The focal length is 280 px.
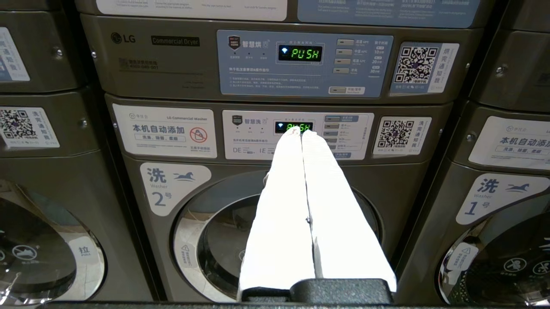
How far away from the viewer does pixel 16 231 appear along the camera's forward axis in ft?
2.205

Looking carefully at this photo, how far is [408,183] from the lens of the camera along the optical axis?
0.620m

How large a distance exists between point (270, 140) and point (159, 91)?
212mm

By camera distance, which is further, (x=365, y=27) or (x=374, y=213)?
(x=374, y=213)

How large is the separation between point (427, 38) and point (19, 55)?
66.2cm

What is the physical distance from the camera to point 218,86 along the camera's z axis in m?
0.474

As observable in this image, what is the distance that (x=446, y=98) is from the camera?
0.514 metres

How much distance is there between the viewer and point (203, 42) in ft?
1.435

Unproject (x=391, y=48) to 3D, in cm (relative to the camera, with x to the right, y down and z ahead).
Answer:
(18.5, -17.2, 45.2)

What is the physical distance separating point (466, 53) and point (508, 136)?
0.616ft

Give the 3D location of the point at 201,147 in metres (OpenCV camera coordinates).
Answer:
(-0.143, -0.016, 0.538)

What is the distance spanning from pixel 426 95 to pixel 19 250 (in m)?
0.998

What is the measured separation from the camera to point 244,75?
1.525ft

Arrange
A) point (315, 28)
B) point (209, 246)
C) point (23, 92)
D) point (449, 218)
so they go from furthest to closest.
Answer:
1. point (209, 246)
2. point (449, 218)
3. point (23, 92)
4. point (315, 28)

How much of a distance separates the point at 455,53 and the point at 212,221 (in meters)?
0.590

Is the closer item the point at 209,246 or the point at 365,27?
the point at 365,27

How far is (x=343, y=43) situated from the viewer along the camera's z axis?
443 millimetres

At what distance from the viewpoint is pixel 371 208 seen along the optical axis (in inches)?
25.57

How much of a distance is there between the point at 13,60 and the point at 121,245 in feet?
1.539

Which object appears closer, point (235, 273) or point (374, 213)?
point (374, 213)

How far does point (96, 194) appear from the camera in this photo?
627mm

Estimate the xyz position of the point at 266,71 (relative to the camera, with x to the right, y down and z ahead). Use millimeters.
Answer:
(-16, -138, 461)

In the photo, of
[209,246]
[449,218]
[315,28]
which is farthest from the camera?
[209,246]
